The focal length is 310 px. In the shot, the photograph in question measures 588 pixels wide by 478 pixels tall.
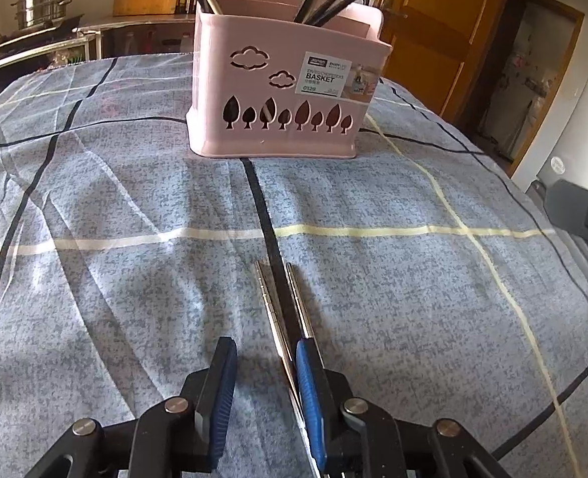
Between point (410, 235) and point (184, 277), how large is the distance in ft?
0.496

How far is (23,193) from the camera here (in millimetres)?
151

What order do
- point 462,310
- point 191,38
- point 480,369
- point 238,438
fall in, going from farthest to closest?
point 191,38, point 462,310, point 480,369, point 238,438

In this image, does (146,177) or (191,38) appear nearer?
(146,177)

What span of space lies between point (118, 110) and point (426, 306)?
31.1 cm

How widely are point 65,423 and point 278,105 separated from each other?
232mm

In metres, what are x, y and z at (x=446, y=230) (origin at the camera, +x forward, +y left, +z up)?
(0.221, -0.119, 0.008)

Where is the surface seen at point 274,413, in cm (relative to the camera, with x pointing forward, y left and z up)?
(10.6, 0.6, -6.8)

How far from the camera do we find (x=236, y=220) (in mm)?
177

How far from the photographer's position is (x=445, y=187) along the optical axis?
27.0 cm

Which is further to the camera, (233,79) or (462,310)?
(233,79)

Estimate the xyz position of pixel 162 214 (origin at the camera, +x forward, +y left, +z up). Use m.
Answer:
(0.166, 0.075, 0.015)

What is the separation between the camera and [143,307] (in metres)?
0.123

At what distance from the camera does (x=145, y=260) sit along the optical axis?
0.462 ft

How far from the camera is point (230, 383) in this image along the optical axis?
99mm

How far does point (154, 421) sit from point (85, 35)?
4.137 feet

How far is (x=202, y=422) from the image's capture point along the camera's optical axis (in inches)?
2.65

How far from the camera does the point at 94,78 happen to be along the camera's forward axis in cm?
32.8

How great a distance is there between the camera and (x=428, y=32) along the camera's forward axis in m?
1.198

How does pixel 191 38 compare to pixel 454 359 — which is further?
pixel 191 38

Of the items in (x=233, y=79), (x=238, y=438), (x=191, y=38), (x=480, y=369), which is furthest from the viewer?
(x=191, y=38)

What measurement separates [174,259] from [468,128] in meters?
3.513

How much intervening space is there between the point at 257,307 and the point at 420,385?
0.089 metres
